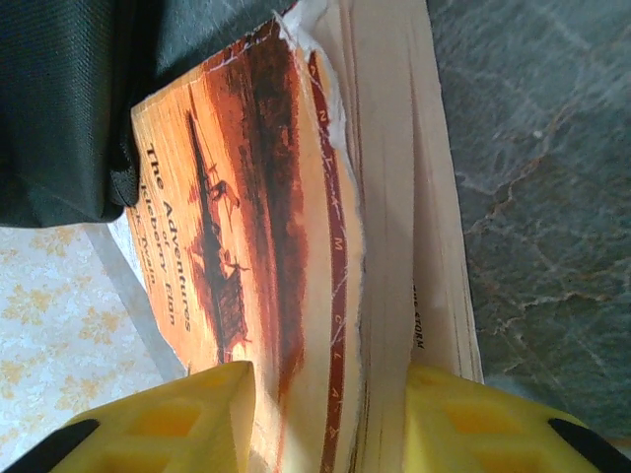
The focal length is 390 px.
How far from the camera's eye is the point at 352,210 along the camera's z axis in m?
0.065

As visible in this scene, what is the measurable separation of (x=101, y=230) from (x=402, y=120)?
0.424m

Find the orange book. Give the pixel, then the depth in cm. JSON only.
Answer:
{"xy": [237, 227], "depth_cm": 10.1}

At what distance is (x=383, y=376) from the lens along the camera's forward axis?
0.075m

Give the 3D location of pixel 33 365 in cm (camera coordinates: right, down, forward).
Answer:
(-38.0, 17.5, 50.7)

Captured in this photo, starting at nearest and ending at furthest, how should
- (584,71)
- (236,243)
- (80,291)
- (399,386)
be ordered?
(584,71)
(399,386)
(236,243)
(80,291)

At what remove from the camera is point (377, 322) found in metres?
0.071

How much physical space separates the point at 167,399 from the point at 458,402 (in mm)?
54

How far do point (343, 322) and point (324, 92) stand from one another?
41mm

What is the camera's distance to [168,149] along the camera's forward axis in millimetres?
128

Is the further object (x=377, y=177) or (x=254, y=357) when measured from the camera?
(x=254, y=357)

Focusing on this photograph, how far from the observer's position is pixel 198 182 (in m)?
0.115

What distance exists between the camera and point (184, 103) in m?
0.108

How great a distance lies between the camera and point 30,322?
0.508m

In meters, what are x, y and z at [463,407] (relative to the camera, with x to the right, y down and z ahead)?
(0.027, 0.032, 0.070)

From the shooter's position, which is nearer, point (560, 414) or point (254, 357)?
point (560, 414)

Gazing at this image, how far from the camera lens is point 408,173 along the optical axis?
6.9 centimetres

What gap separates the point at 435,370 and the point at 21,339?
60.1 centimetres
